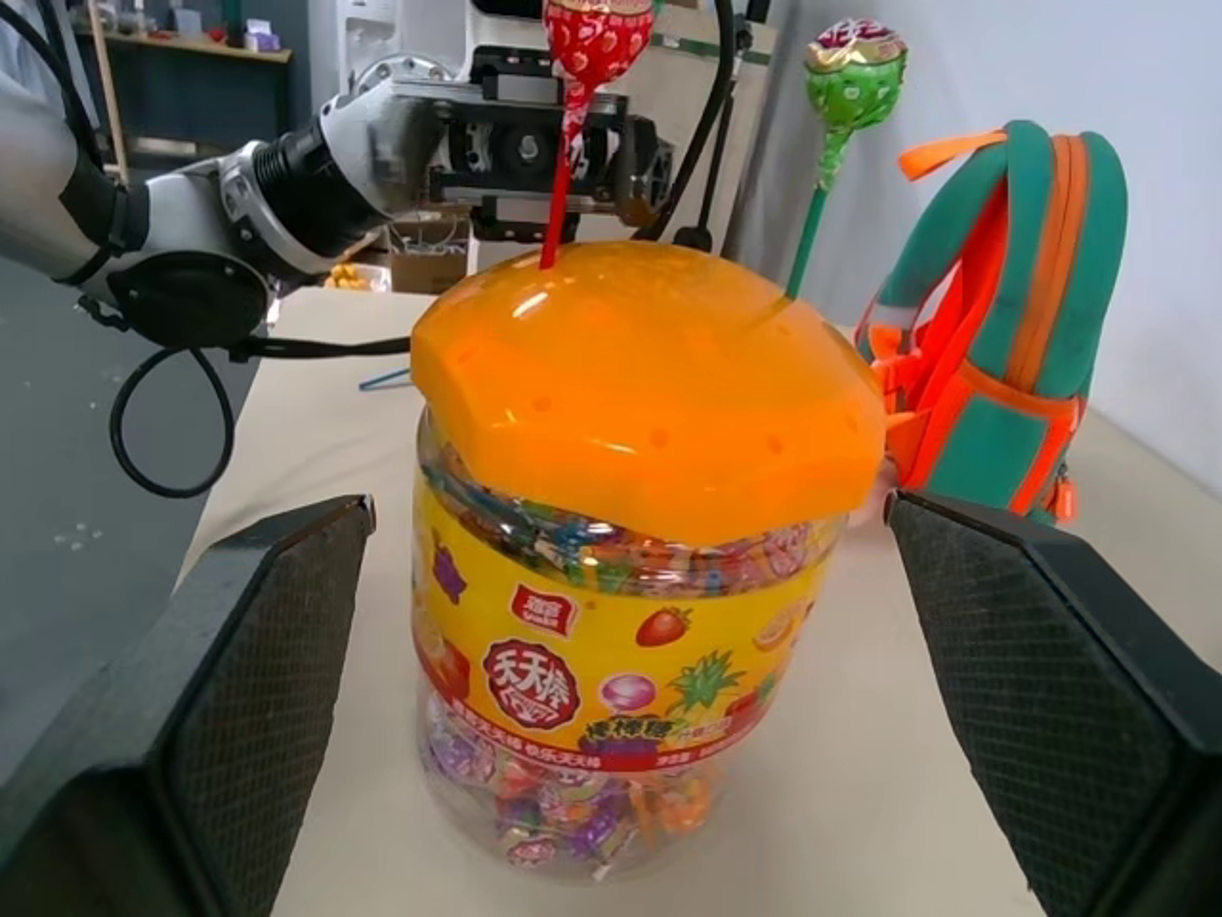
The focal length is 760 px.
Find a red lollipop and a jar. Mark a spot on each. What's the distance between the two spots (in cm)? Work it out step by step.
Red lollipop: pixel (596, 37), depth: about 19.1 cm
Jar: pixel (621, 553), depth: about 17.2 cm
Gap across the image: about 12.9 cm
Depth gap = 19.1 - 17.2 = 1.9 cm
Distance = sqrt(gap across the image^2 + depth gap^2) = sqrt(12.9^2 + 1.9^2) = 13.0 cm
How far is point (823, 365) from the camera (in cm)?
19.7
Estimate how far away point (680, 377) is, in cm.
17.2
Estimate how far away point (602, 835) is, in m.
0.240
